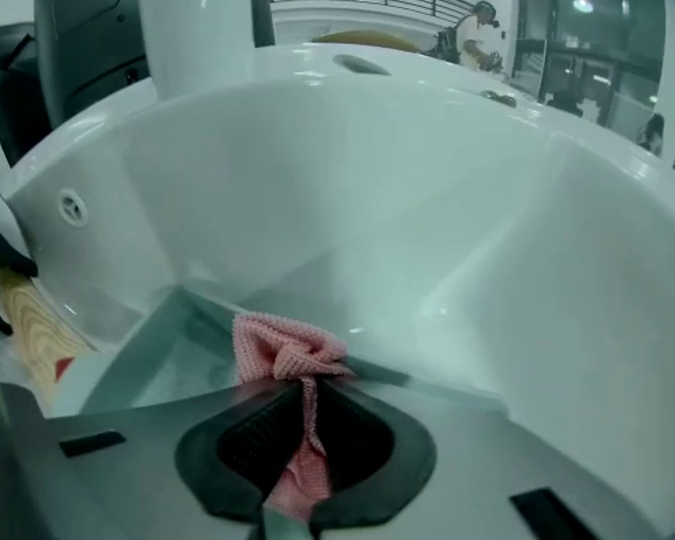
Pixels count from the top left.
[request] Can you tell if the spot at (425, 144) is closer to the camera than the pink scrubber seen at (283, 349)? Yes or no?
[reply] Yes
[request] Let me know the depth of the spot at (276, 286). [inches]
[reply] ~5 inches
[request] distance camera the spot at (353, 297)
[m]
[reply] ~0.13 metres
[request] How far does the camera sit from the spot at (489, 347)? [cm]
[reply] ~11 centimetres
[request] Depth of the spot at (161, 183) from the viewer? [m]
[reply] ~0.07 metres
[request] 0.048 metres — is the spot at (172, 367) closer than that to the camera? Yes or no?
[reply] No
